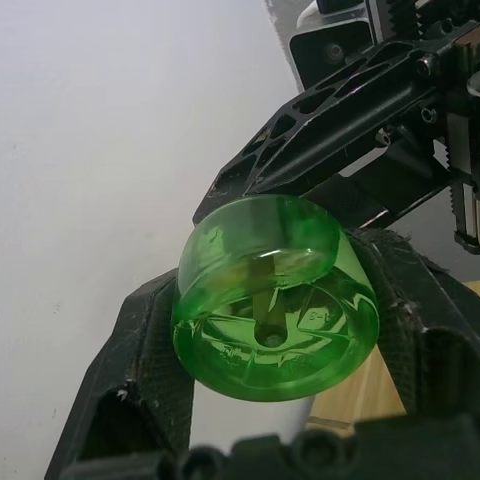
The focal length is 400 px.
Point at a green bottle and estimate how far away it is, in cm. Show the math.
Position in the image: (274, 317)
Edge pixels: (275, 195), (275, 400)
Span in the image = 400 - 195 = 205 px
Actual span ≈ 4.6 cm
Distance from the camera = focal length * actual span / span in the image = 400 * 4.6 / 205 = 9.0 cm
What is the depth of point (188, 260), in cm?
8.5
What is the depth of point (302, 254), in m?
0.076
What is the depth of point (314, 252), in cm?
7.7
